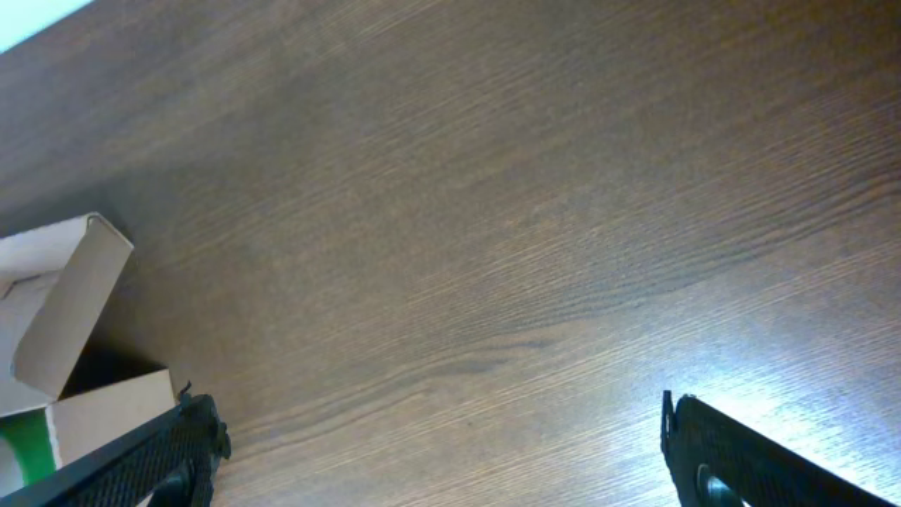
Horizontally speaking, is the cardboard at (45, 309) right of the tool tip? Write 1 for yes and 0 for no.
0

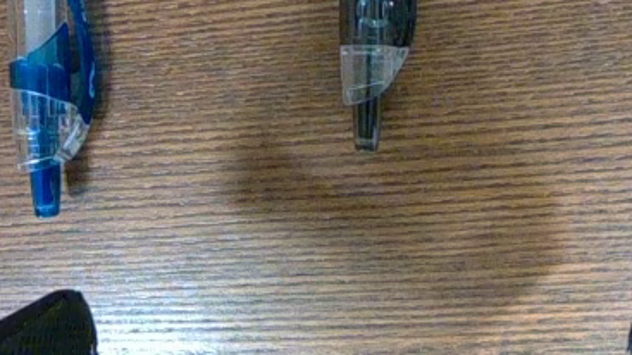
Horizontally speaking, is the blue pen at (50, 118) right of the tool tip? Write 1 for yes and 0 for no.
0

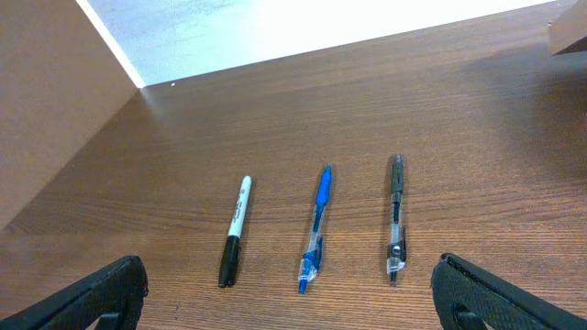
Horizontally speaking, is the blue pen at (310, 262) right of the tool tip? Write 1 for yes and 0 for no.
1

